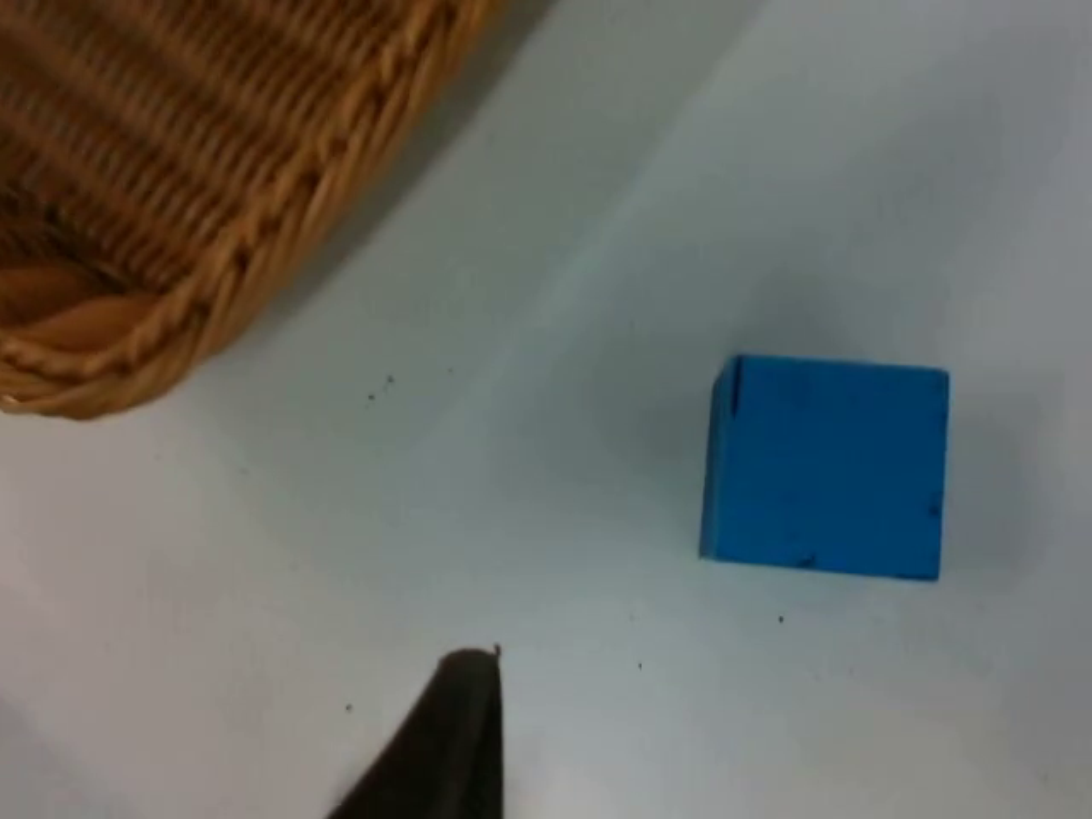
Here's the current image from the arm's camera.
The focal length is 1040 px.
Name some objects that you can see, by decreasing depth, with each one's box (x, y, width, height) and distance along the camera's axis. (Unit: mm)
1. brown wicker basket: [0, 0, 500, 418]; 295 mm
2. blue cube: [701, 355, 248, 225]; 238 mm

